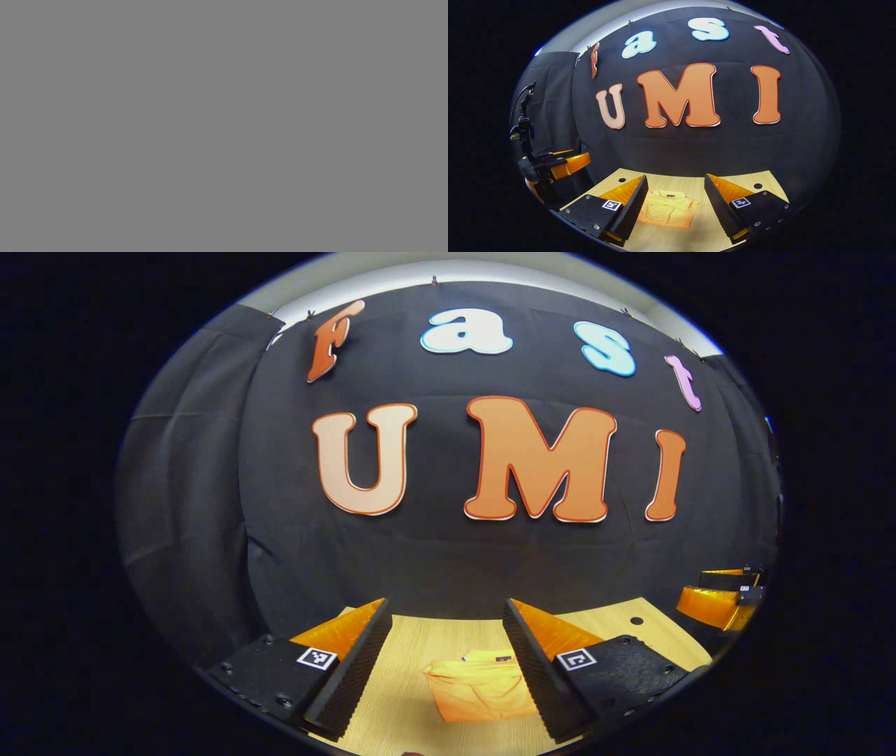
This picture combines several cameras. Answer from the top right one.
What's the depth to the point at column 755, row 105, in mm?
394 millimeters.
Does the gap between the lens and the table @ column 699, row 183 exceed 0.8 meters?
No.
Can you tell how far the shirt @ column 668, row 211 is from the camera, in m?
0.368 meters.
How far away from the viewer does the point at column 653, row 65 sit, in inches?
18.9 inches.
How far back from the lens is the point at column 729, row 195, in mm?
81 millimeters.
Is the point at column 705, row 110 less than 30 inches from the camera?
Yes.
